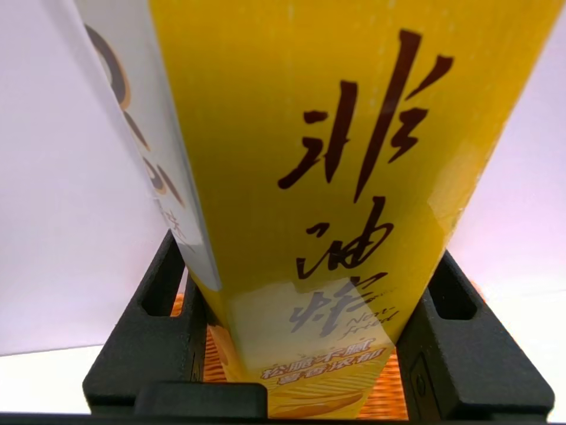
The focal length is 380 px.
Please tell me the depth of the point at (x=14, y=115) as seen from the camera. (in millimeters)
~207 millimeters

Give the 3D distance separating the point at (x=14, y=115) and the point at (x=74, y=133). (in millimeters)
~33 millimeters

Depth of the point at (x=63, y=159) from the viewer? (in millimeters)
~230 millimeters

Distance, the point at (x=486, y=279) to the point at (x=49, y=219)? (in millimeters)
~378 millimeters

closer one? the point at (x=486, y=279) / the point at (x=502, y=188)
The point at (x=502, y=188)

